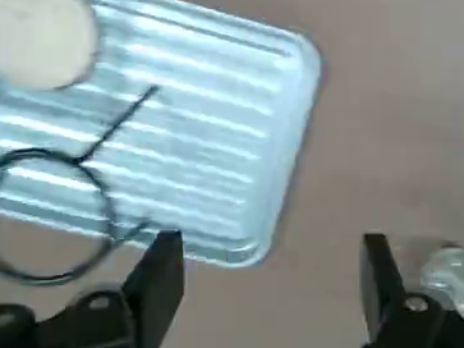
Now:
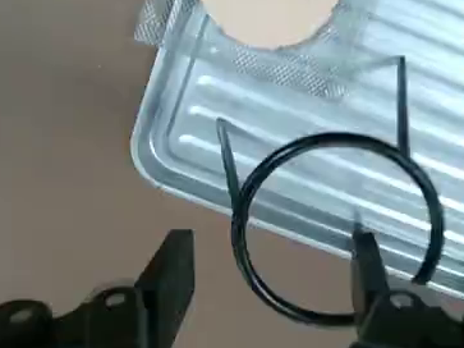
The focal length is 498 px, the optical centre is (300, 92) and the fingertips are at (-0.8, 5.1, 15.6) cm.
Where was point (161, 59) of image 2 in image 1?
out of view
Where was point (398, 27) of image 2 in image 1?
[151, 63]
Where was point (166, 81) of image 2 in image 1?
out of view
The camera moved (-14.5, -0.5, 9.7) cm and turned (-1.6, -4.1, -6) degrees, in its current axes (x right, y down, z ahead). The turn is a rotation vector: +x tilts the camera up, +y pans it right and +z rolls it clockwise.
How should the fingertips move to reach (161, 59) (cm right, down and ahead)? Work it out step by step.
Match in image 1: out of view, so can't triangulate
Depth by eye ≈ 29.4 cm
Right of the camera = (x - centre x) · depth / focal length = (161 - 300) · 29.4 / 498 = -8.2 cm
Down from the camera = (y - centre y) · depth / focal length = (59 - 92) · 29.4 / 498 = -1.9 cm
From the fingertips = (right, down, depth) - fingertips = (-8.2, -1.9, 29.4) - (-0.8, 5.1, 15.6) = (-7.4, -7.0, 13.8) cm
Would closing now pinch that exact spot? no
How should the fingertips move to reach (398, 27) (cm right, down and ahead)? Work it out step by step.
Match in image 1: (151, 63)
Lens distortion: small
Without the rotation = (151, 63) rotated by (1.6, 4.1, 6) degrees = (193, 36)
Disparity in x = 193 - 398 = -205 px
Pixels from centre = 193 - 300 = -107 px
Depth = (focal length · move right - pixels from centre · move ahead) / disparity = (498 · (-14.5) - (-107) · 9.7) / (-205) = (-7221 - (-1037.9)) / (-205) = -6183.1 / (-205) = 30.2 cm
Right of the camera = (x - centre x) · depth / focal length = (398 - 300) · 30.2 / 498 = 5.9 cm
Down from the camera = (y - centre y) · depth / focal length = (27 - 92) · 30.2 / 498 = -3.9 cm
From the fingertips = (right, down, depth) - fingertips = (5.9, -3.9, 30.2) - (-0.8, 5.1, 15.6) = (6.7, -9.0, 14.6) cm
Would closing now pinch that exact spot? no
